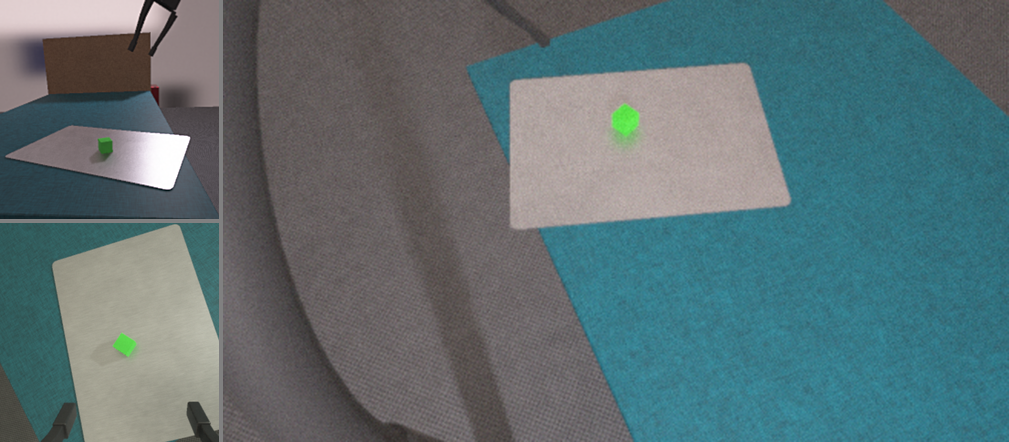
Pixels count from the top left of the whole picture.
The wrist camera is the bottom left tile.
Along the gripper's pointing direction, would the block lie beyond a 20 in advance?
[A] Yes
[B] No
[B] No

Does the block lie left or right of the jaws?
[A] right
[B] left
[B] left

